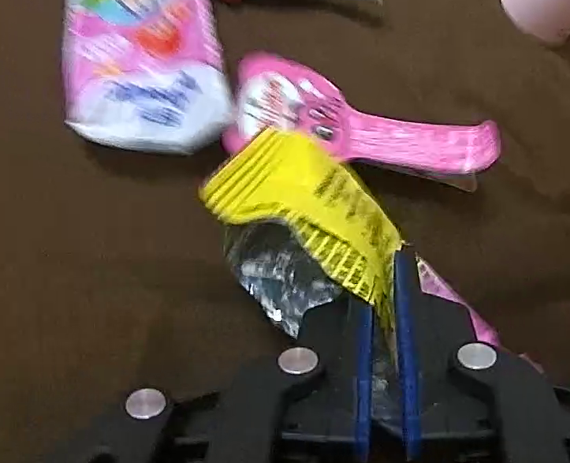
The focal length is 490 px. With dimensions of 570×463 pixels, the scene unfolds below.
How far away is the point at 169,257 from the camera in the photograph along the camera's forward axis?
14.8 cm

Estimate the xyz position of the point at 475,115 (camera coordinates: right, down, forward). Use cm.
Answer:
(8.8, -5.3, 20.7)

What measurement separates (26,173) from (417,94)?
0.163 metres

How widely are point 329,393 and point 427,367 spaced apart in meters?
0.018

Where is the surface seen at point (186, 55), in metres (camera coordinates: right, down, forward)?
(-0.035, -0.058, 0.156)

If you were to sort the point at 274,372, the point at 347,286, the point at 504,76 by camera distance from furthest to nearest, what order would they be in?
the point at 504,76 → the point at 347,286 → the point at 274,372

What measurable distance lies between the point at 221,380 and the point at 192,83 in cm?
9.4

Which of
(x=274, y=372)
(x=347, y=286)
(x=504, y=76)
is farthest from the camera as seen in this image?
(x=504, y=76)

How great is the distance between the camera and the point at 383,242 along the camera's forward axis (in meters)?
0.117

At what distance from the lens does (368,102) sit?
0.192 metres

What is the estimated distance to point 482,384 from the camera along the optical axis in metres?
0.072

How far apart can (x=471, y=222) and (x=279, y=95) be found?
0.090 metres

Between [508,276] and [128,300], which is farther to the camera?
[508,276]

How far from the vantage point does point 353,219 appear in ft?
0.381

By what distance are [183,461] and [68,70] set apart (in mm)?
142

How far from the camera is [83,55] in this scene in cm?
15.8

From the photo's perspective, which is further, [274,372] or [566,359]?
[566,359]

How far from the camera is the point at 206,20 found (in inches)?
6.16

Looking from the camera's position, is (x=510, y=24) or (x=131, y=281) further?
(x=510, y=24)

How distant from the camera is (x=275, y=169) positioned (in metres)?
0.120

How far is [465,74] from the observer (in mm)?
217

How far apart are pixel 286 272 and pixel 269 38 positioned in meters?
0.120

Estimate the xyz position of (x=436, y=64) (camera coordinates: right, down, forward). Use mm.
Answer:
(72, -80, 214)
